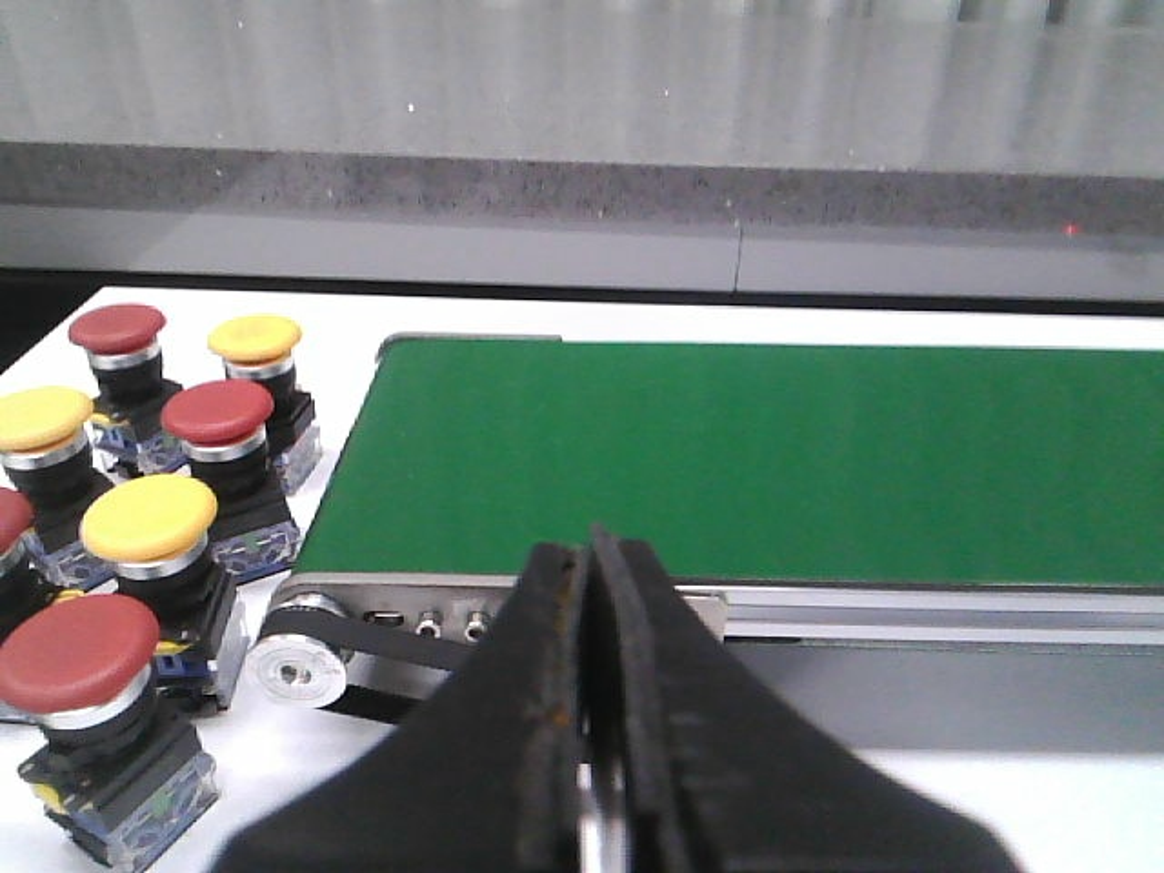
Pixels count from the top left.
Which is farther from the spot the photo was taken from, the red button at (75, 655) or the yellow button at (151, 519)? It would be the yellow button.
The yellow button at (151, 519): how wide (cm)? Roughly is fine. 4 cm, roughly.
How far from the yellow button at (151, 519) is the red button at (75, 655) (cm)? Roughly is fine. My estimate is 5 cm.
